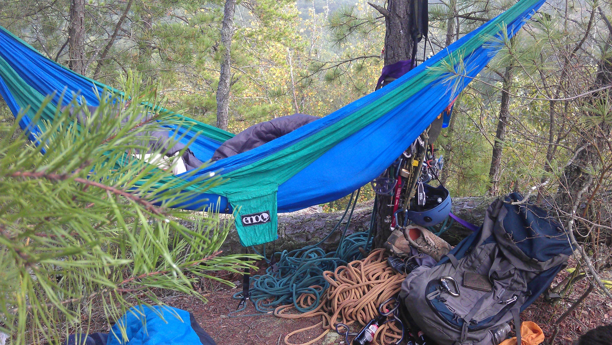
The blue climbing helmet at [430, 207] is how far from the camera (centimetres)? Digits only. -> 234
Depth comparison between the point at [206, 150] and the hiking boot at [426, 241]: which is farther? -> point at [206, 150]
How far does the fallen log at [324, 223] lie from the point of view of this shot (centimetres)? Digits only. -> 302
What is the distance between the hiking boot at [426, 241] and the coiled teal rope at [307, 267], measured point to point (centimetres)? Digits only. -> 68
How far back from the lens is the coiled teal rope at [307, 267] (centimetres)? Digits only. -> 259
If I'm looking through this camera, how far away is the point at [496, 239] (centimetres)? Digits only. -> 206
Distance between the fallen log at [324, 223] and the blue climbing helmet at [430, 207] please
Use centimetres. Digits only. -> 86
